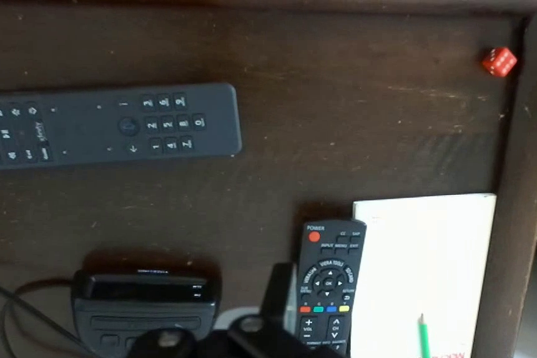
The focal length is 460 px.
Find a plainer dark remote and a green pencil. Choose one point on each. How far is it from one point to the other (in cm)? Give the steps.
Plainer dark remote: pixel (90, 128), depth ≈ 27.7 cm
Green pencil: pixel (424, 350), depth ≈ 42.4 cm
Offset in the image plane ≈ 29.0 cm
Depth offset = 42.4 - 27.7 = 14.7 cm
Straight-line distance = sqrt(offset in the image plane^2 + depth offset^2) = sqrt(29.0^2 + 14.7^2) = 32.5 cm
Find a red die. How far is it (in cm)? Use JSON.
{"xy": [499, 61], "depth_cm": 33.2}
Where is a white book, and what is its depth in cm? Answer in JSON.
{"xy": [428, 263], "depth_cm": 39.6}
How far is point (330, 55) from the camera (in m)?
0.32
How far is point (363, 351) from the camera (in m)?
0.41
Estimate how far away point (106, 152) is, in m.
0.28
